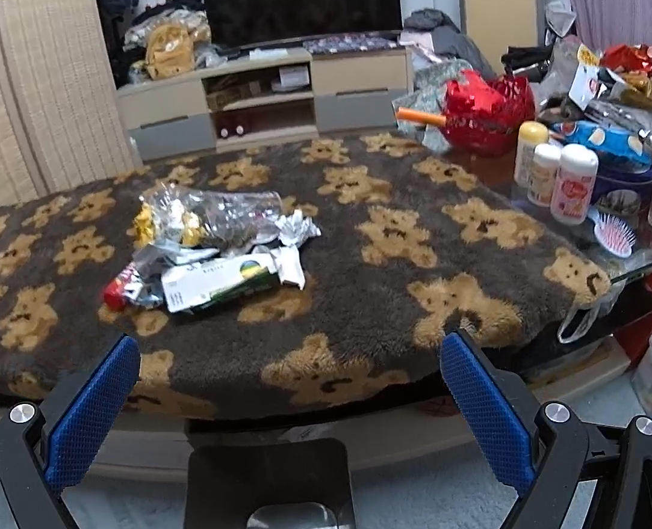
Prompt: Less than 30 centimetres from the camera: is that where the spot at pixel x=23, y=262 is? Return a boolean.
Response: False

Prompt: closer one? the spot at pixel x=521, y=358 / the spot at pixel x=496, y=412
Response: The closer one is the spot at pixel x=496, y=412.

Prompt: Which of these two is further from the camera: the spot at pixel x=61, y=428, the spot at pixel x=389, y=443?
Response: The spot at pixel x=389, y=443, it's more distant.

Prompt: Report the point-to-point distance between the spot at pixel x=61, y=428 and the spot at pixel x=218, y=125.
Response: Straight line: 186.8 centimetres.

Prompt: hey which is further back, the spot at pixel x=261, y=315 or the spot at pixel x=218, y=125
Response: The spot at pixel x=218, y=125 is the farther one.

